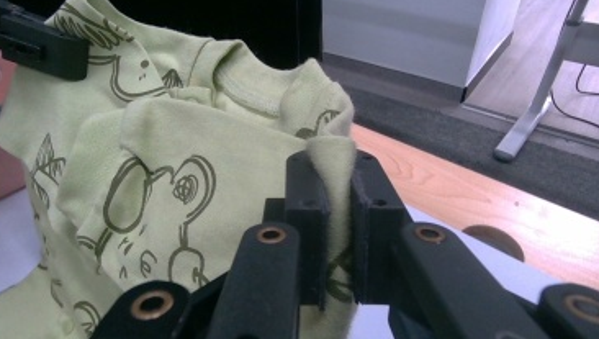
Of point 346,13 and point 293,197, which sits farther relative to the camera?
point 346,13

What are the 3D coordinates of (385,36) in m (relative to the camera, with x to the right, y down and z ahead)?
(0.399, -0.617, 1.636)

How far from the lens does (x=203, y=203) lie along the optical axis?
0.129m

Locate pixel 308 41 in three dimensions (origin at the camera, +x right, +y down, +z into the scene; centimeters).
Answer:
(4.6, -65.5, 180.4)

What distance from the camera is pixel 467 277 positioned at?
0.059m

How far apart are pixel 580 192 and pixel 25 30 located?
145.4 centimetres

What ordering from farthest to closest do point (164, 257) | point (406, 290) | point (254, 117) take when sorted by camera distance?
point (254, 117)
point (164, 257)
point (406, 290)

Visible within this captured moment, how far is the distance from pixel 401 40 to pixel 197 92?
160.0 centimetres

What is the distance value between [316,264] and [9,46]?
202 mm

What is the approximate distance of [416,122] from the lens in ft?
4.925

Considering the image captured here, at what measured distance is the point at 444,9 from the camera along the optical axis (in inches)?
55.18

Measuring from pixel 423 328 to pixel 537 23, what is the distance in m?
2.737

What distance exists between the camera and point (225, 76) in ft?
0.603

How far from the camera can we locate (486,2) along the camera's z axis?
1297 millimetres

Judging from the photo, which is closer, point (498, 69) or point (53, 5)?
point (53, 5)

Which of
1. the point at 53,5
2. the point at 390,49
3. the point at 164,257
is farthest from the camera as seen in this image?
the point at 390,49

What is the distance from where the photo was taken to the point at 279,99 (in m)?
0.173

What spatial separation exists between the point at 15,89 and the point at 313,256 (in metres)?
0.219

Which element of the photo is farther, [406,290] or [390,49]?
[390,49]

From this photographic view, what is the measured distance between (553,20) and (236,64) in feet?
9.047

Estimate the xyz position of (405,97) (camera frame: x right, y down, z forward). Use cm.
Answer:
(48.6, -33.2, 163.3)

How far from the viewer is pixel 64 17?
0.587 feet

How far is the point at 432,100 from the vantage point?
1604 millimetres
